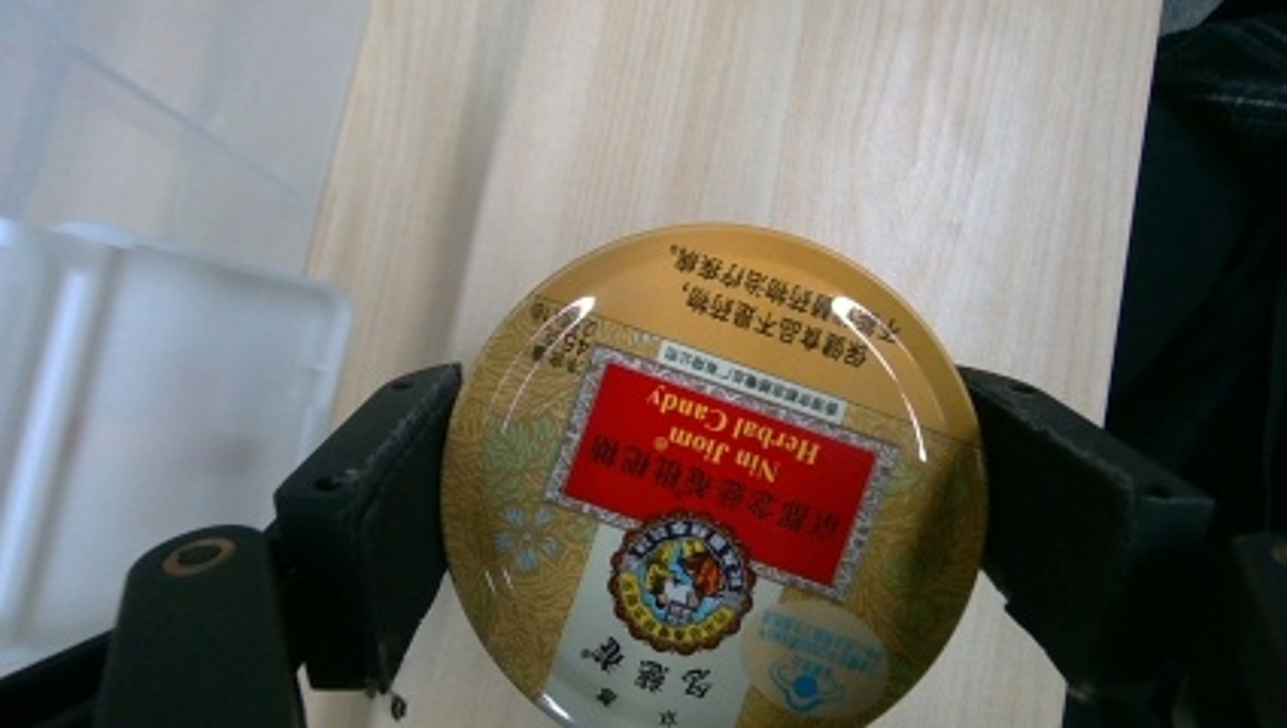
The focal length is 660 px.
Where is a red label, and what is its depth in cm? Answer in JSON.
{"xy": [678, 450], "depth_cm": 8.0}
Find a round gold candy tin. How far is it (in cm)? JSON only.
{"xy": [717, 492], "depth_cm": 8.0}
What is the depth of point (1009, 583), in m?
0.08
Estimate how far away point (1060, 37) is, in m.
0.20
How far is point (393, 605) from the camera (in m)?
0.07
